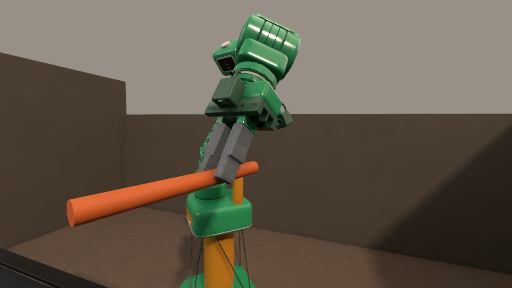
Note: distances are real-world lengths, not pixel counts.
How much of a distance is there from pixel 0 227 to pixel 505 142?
4662 mm

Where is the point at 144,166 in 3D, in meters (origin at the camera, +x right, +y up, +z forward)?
(-1.655, -0.334, 3.044)

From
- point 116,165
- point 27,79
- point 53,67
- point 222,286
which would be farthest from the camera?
point 116,165

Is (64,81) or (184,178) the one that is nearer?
(184,178)

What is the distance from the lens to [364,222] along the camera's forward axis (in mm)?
2141

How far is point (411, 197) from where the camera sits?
1.991 m

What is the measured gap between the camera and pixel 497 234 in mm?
1805

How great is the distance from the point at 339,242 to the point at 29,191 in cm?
334.6

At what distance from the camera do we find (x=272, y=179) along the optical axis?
7.962 ft

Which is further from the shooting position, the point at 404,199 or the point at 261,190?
the point at 261,190

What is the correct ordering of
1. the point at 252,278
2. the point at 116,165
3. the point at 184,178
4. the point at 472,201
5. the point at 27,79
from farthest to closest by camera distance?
the point at 116,165, the point at 27,79, the point at 472,201, the point at 252,278, the point at 184,178

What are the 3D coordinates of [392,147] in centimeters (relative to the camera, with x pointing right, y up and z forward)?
(133.9, -3.4, 201.2)

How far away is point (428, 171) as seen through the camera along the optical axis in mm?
1933

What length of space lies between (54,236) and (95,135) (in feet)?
4.068

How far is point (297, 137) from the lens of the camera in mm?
2299

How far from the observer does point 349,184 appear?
7.090ft

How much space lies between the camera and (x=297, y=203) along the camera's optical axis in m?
2.352

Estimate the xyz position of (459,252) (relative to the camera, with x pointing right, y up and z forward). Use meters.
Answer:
(1.886, -1.006, 1.901)

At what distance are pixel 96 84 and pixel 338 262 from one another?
356.7cm

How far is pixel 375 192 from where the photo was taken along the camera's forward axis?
6.851 feet

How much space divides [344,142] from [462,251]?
1.428 meters

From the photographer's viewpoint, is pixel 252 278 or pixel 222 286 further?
pixel 252 278

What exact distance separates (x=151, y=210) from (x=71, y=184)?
39.44 inches
